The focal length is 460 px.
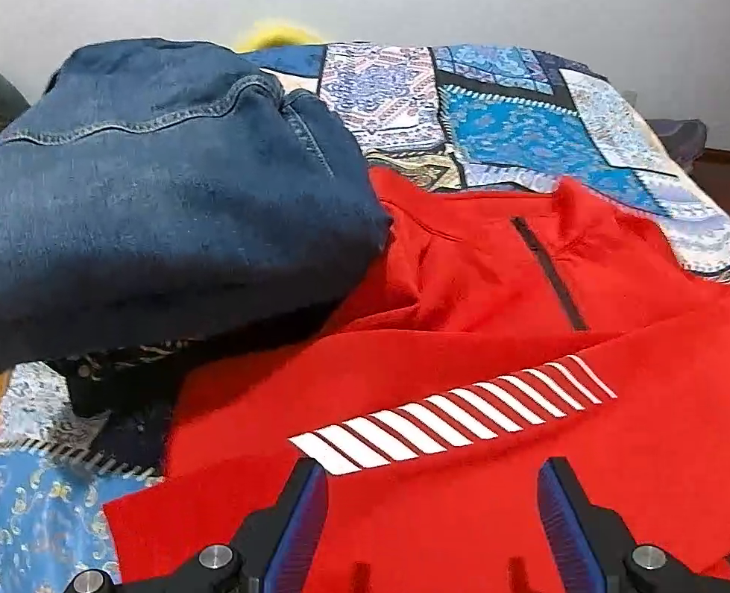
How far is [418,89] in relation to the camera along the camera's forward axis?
0.57 metres

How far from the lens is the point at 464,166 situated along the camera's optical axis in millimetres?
406

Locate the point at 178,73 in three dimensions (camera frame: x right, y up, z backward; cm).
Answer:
(-12.3, 14.4, -25.3)

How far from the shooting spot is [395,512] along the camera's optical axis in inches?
7.19

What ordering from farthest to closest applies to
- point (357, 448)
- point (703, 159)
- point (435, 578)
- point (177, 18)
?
1. point (703, 159)
2. point (177, 18)
3. point (357, 448)
4. point (435, 578)

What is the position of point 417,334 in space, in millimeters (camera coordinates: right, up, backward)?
(27, -20, -236)

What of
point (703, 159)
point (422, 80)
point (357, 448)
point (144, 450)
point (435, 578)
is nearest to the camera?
point (435, 578)

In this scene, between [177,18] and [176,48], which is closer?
[176,48]

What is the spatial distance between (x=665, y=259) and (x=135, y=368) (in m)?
0.39

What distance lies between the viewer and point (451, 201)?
0.34 meters

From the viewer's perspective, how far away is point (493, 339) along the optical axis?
0.24 metres

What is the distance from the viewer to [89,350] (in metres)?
0.20

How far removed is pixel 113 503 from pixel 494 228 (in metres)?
0.31

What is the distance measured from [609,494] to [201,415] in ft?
0.72

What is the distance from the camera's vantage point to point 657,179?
508 millimetres

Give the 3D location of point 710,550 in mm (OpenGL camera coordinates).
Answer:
(161, -118, -146)

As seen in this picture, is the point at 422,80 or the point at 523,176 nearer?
the point at 523,176

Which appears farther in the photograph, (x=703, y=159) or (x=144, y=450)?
(x=703, y=159)

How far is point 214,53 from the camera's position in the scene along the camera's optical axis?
27.6 cm

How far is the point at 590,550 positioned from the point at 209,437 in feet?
0.69

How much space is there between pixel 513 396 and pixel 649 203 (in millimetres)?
394

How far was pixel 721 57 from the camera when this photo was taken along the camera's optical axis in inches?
50.25

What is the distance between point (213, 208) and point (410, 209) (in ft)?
0.42
